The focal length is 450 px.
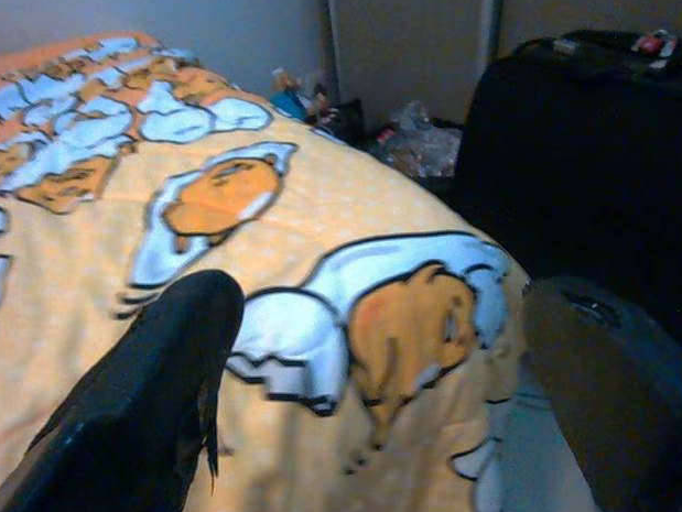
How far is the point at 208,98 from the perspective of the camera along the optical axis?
70.2cm

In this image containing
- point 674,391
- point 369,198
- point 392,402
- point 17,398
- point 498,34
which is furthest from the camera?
point 498,34

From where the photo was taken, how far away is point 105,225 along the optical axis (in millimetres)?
419

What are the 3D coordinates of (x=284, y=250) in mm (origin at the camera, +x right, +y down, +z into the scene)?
(-48, -5, 382)

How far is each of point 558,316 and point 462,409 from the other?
1.240 ft

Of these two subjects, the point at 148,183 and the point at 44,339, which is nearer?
the point at 44,339

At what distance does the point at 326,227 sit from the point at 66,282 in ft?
0.72

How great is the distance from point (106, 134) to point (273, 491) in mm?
574

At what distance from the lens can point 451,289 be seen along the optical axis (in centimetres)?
39.4

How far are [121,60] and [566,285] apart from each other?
1.08 meters

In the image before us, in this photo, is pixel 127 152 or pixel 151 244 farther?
pixel 127 152

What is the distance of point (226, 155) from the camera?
1.723ft

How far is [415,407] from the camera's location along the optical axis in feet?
1.28

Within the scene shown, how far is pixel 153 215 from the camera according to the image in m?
0.43

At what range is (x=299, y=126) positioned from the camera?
594 millimetres

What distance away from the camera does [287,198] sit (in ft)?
1.48

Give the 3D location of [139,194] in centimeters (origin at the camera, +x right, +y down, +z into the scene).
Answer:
(-21.0, -6.4, 46.9)

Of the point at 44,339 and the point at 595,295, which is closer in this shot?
the point at 595,295

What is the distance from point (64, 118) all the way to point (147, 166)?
0.34 meters

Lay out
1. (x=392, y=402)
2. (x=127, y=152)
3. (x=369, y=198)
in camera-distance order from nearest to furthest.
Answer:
(x=392, y=402) → (x=369, y=198) → (x=127, y=152)

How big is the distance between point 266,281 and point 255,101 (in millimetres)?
431

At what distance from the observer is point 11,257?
381 mm

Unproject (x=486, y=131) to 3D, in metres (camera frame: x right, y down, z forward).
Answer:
(0.268, -0.229, 0.825)
